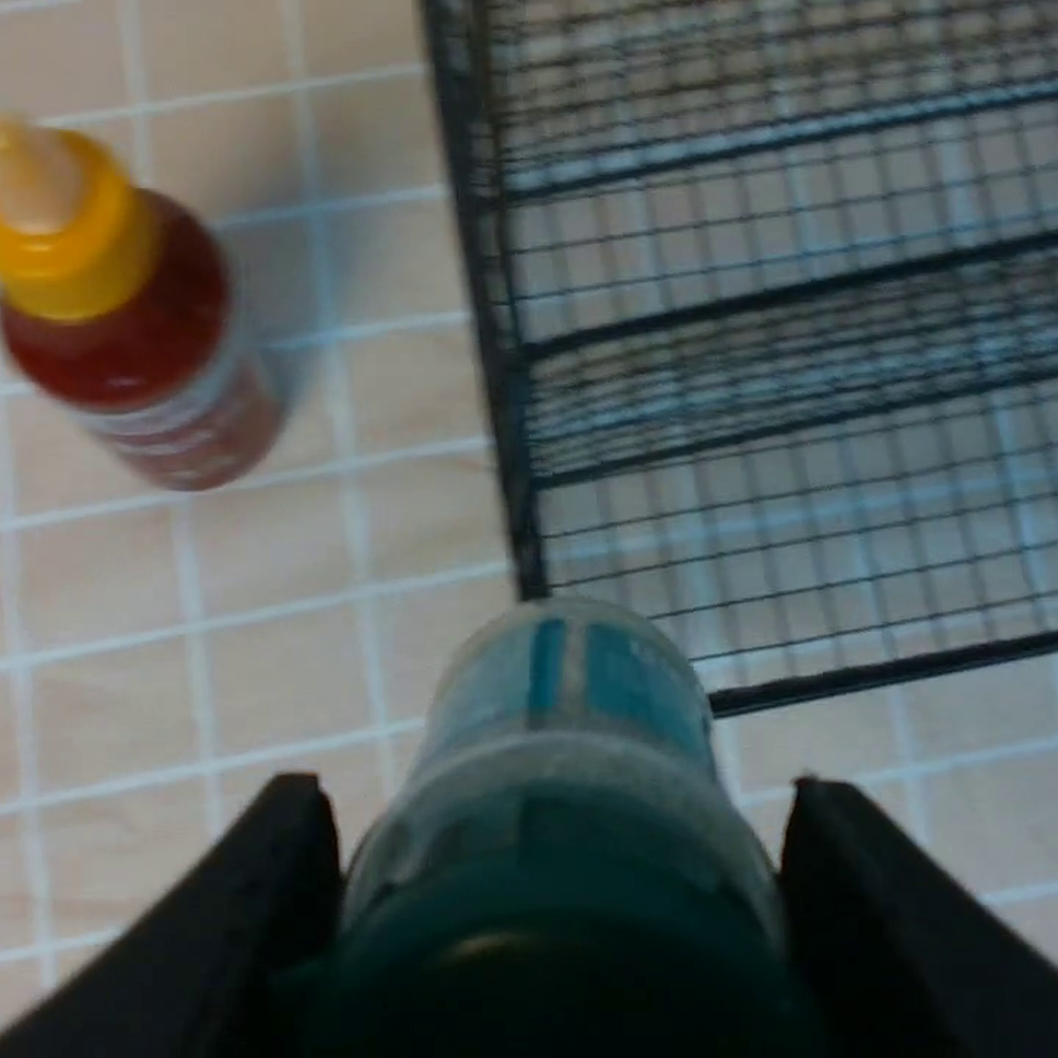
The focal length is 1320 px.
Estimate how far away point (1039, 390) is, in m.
0.39
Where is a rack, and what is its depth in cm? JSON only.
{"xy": [970, 284], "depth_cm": 39.6}
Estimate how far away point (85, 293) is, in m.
0.26
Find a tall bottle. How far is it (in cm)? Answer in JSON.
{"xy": [121, 321], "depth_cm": 27.4}
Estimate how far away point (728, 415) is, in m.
0.39
